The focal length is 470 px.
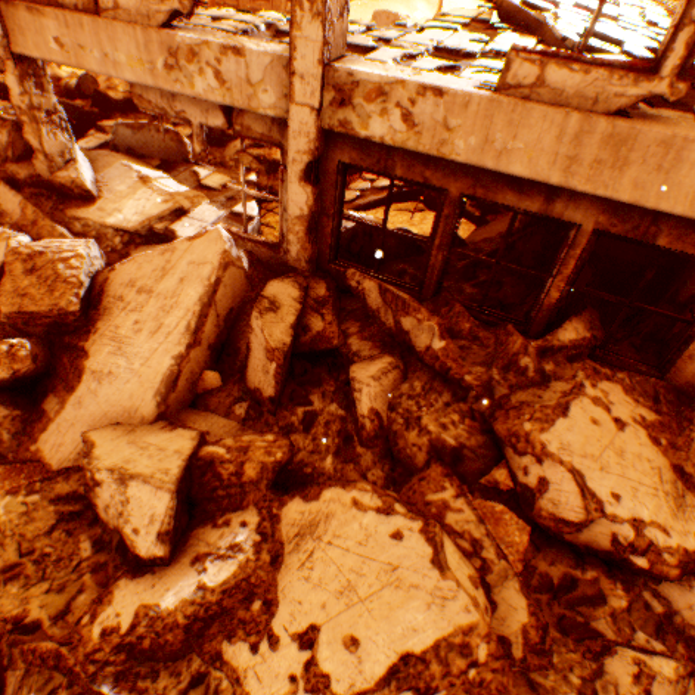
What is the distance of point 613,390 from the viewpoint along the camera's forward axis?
17.7ft

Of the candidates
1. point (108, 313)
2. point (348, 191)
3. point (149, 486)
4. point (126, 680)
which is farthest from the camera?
point (348, 191)

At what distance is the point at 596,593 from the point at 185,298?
16.7 feet

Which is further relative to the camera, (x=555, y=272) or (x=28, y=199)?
(x=28, y=199)

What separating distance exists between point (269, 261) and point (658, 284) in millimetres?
5498

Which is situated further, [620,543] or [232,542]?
[620,543]

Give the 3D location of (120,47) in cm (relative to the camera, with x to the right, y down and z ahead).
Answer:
(-290, -382, 552)

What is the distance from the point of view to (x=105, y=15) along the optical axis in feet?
17.8

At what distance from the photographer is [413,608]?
132 inches

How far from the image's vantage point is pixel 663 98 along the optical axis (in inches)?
157

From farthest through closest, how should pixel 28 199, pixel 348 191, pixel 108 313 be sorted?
1. pixel 348 191
2. pixel 28 199
3. pixel 108 313

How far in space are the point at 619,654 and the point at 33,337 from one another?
654cm

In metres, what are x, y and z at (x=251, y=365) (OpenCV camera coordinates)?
(-1.18, 0.19, 5.69)

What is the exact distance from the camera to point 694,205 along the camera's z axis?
433 centimetres

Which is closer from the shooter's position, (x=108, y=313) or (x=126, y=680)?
(x=126, y=680)

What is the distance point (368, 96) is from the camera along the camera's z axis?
15.6ft

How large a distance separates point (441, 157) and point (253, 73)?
2.36 metres

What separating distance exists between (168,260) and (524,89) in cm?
443

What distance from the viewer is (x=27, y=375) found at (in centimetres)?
540

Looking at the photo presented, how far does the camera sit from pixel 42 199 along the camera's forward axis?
769 centimetres

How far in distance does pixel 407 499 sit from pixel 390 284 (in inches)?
115

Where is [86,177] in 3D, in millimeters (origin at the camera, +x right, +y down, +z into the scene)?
(-4623, -3007, 7792)

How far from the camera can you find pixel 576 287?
18.0 ft
